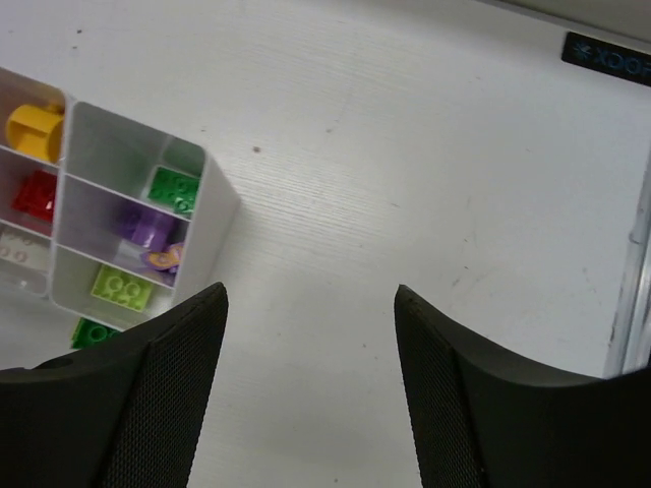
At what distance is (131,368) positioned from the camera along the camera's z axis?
77mm

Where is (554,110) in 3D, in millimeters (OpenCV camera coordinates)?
(236, -144, 407)

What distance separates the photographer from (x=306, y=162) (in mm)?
393

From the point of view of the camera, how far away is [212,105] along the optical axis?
393 millimetres

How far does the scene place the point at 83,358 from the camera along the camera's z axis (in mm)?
79

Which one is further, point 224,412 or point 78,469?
point 224,412

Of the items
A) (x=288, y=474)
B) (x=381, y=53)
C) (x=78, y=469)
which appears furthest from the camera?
(x=381, y=53)

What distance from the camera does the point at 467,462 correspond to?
0.076 metres

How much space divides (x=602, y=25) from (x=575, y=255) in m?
0.248

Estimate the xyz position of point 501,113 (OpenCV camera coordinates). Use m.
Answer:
(0.180, -0.140, 0.404)

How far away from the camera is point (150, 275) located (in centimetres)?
31.2

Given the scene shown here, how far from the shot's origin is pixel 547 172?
1.318 feet

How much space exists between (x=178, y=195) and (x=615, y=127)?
0.445 meters

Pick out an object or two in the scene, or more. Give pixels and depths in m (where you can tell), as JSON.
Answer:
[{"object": "containers", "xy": [216, 219], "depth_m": 0.322}, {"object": "metal rail", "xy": [639, 254]}]

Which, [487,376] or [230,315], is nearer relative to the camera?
[487,376]

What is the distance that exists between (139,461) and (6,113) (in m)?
0.352

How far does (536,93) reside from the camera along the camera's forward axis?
0.407 metres

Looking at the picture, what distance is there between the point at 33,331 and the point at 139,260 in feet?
0.417
